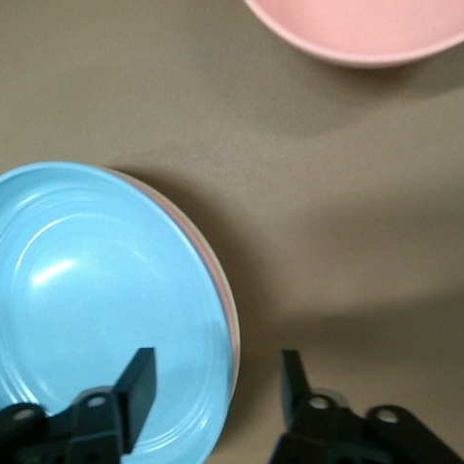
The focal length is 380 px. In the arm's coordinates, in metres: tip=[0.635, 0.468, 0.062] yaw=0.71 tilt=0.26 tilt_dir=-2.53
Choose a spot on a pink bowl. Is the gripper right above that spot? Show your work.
Pink bowl: at (351, 33)
Going straight down, the gripper lands at: (237, 344)
Error right in the image: about 0.054 m
Error up in the image: about 0.154 m
Image right, in the arm's axes = (cos(yaw), sin(yaw)) = (cos(0.71), sin(0.71)) = (0.758, 0.652)
Image up, in the arm's axes = (-sin(yaw), cos(yaw)) = (-0.652, 0.758)
Move = error right * image right + error up * image up = 0.054 * (0.758, 0.652) + 0.154 * (-0.652, 0.758) = (-0.059, 0.152) m
Goal = tip + move = (0.635, 0.468) + (-0.059, 0.152) = (0.576, 0.620) m
Length of the move = sqrt((-0.059)^2 + 0.152^2) = 0.163 m
Lined up (within 0.02 m)? 0.163 >= 0.02, so no
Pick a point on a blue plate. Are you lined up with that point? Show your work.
Blue plate: at (70, 273)
Going straight down, the gripper lands at: (237, 344)
Error right in the image: about -0.118 m
Error up in the image: about 0.027 m
Image right, in the arm's axes = (cos(yaw), sin(yaw)) = (cos(0.71), sin(0.71)) = (0.758, 0.652)
Image up, in the arm's axes = (-sin(yaw), cos(yaw)) = (-0.652, 0.758)
Move = error right * image right + error up * image up = -0.118 * (0.758, 0.652) + 0.027 * (-0.652, 0.758) = (-0.107, -0.056) m
Goal = tip + move = (0.635, 0.468) + (-0.107, -0.056) = (0.528, 0.412) m
Length of the move = sqrt((-0.107)^2 + (-0.056)^2) = 0.121 m
Lined up (within 0.02 m)? 0.121 >= 0.02, so no
